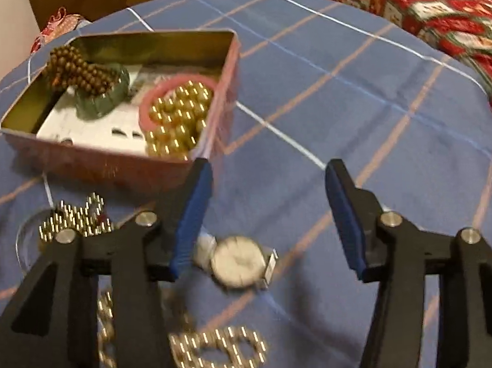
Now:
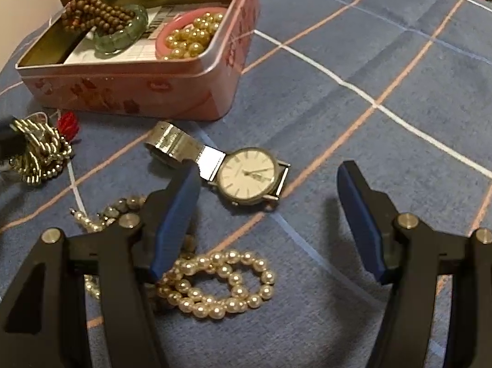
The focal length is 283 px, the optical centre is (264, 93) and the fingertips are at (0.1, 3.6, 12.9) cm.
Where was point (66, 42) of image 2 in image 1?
[47, 96]
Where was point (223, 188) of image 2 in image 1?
[216, 271]
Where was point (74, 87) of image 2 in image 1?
[63, 159]
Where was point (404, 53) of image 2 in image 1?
[381, 131]
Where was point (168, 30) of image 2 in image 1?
[151, 97]
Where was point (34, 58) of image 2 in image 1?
[17, 116]
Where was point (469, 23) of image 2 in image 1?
[446, 94]
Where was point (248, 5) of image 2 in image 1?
[232, 83]
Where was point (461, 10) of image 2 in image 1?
[439, 79]
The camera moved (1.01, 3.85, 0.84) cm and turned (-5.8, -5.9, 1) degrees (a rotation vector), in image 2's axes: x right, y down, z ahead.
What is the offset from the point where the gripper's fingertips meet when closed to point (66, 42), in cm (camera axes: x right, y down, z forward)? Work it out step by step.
In image 1: (47, 96)
Lens distortion: too large to triangulate
Depth ~ 24.1 cm
Right of the camera ~ -20.9 cm
Down from the camera ~ -5.5 cm
Offset = (right, down, depth) - fingertips = (-20.9, -5.5, 24.1) - (0.1, 3.6, 12.9) = (-21.0, -9.1, 11.2) cm
Is that point where the fingertips would close? no
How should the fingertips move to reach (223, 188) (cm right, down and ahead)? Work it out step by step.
In image 1: (216, 271)
Lens distortion: too large to triangulate
Depth ~ 13.3 cm
Right of the camera ~ -2.0 cm
Down from the camera ~ 4.7 cm
Offset = (right, down, depth) - fingertips = (-2.0, 4.7, 13.3) - (0.1, 3.6, 12.9) = (-2.1, 1.1, 0.4) cm
Is that point where the fingertips would close? maybe
